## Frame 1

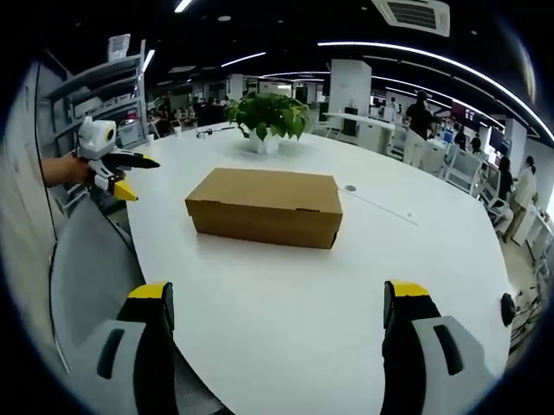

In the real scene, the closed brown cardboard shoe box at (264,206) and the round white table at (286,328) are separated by 20.1 cm, point to point.
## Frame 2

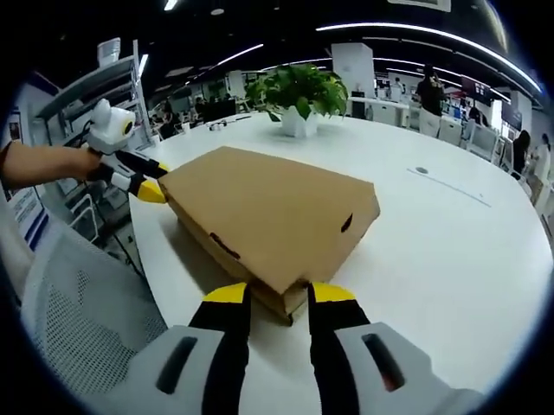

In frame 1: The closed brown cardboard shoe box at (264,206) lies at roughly 30.9 cm from the camera.
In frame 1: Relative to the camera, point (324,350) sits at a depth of 18.5 cm.
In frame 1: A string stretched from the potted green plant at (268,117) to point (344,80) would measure 549.3 cm.
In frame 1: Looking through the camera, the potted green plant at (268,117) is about 69.4 cm away.
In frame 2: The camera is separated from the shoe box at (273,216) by 15.0 cm.
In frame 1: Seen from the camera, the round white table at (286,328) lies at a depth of 21.6 cm.
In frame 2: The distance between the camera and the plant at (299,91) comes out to 51.6 cm.
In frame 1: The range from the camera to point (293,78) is 542.8 cm.
